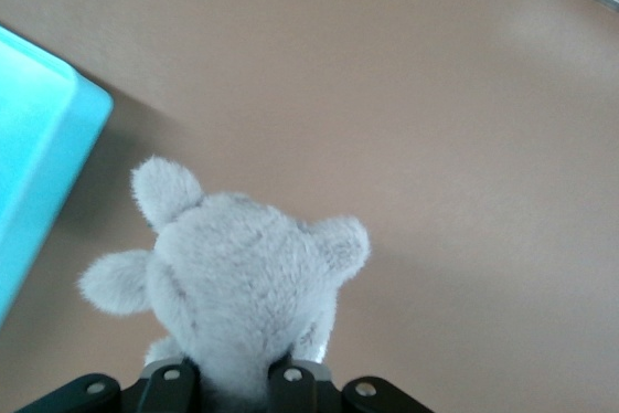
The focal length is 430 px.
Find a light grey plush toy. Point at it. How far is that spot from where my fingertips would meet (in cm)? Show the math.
Where the fingertips would meet: at (242, 358), depth ≈ 16.4 cm
Light grey plush toy: at (242, 279), depth ≈ 11.6 cm
Ahead = object depth − fingertip depth = 11.6 − 16.4 = -4.8 cm
Right of the fingertips ≈ 0.3 cm
Down from the fingertips ≈ -4.0 cm
Total distance = √(ahead² + right² + down²) = √((-4.8)² + 0.3² + (-4.0)²) = 6.3 cm
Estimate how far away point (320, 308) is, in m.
0.13
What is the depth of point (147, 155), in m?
0.38
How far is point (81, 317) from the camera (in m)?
0.40
